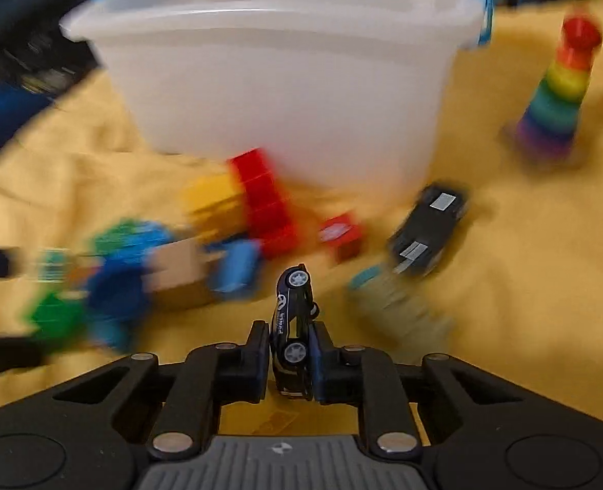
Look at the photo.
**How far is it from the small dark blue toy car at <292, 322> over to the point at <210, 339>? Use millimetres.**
Roughly 80 millimetres

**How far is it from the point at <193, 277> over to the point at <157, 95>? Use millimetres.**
Roughly 132 millimetres

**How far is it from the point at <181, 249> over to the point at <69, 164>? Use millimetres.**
Roughly 181 millimetres

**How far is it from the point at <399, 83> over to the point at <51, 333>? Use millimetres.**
Roughly 223 millimetres

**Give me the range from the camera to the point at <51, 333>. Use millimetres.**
Roughly 179 millimetres

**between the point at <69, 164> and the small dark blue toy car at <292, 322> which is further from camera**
The point at <69, 164>

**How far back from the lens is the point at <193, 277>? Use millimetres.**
Roughly 187 millimetres

